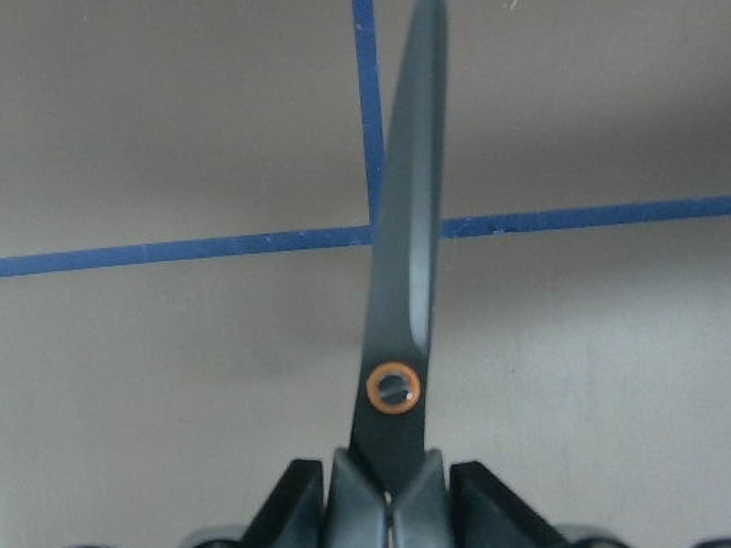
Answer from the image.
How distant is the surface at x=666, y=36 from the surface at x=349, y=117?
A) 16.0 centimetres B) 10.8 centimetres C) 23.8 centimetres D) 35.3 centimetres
A) 16.0 centimetres
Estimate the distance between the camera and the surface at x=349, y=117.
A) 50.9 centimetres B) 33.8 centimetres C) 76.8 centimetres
B) 33.8 centimetres
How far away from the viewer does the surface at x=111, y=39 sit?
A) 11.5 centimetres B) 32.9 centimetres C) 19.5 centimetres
B) 32.9 centimetres
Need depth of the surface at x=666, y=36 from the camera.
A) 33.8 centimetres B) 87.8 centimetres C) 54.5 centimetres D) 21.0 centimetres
A) 33.8 centimetres
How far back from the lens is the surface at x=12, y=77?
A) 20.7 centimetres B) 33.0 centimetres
B) 33.0 centimetres
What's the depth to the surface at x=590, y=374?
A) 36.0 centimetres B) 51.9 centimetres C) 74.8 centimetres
A) 36.0 centimetres
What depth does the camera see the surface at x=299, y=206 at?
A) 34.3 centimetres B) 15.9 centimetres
A) 34.3 centimetres
